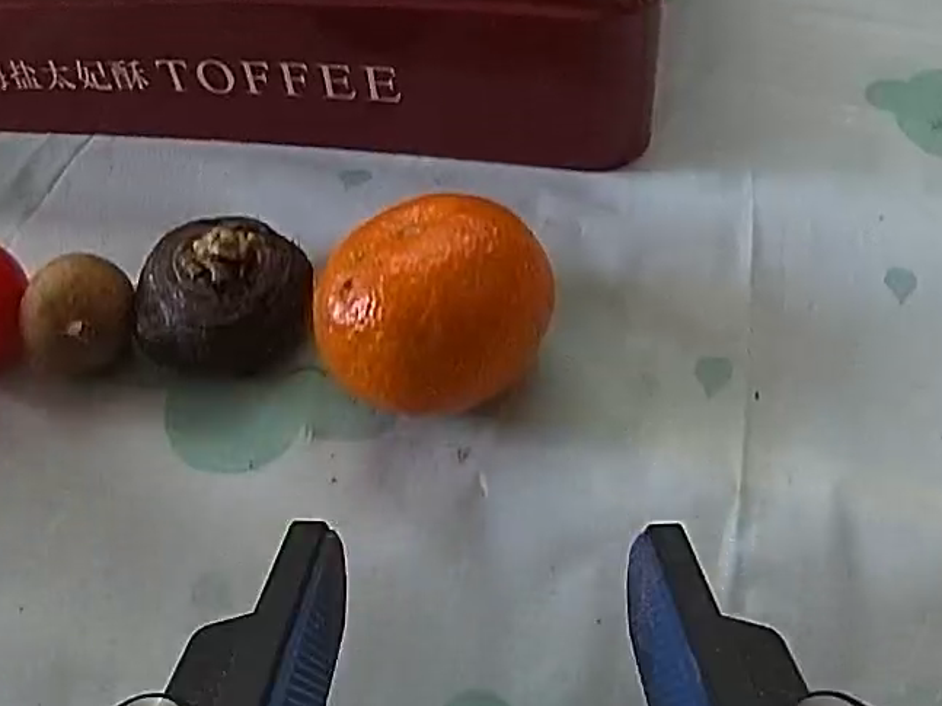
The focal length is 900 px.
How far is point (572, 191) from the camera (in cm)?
20.0
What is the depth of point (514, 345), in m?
0.148
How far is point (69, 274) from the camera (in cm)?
16.3
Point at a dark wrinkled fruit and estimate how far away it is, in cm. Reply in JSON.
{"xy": [226, 287], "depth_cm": 16.3}
